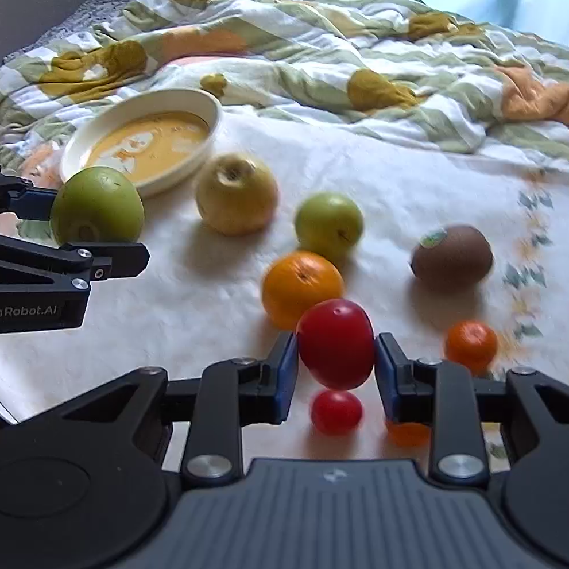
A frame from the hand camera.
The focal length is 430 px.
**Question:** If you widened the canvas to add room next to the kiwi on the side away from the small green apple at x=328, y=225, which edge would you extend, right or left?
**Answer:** Right.

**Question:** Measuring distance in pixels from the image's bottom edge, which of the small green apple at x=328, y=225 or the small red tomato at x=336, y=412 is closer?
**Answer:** The small red tomato.

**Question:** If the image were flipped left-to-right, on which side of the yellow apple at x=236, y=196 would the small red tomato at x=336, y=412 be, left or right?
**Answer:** Left.

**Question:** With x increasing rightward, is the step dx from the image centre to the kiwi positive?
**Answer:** Yes.

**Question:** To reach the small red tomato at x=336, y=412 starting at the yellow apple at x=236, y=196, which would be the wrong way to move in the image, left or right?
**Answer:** Left.

